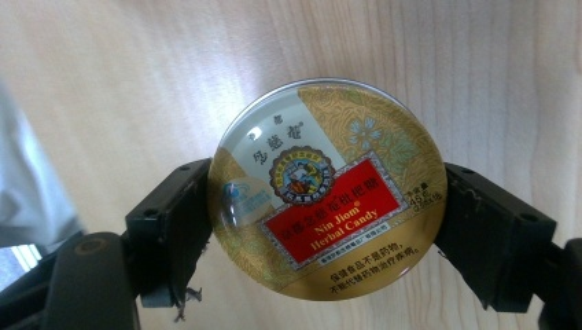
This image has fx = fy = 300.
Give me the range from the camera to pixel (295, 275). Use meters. Pixel (295, 275) sits about 0.089 m away.
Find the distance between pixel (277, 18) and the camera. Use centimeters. Pixel (277, 18) sits about 12.2 cm away.
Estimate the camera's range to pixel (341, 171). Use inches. Roughly 3.1 in.
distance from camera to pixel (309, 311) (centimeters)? Around 17.7 cm.
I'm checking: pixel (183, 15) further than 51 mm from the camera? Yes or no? Yes
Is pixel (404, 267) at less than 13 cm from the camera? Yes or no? Yes
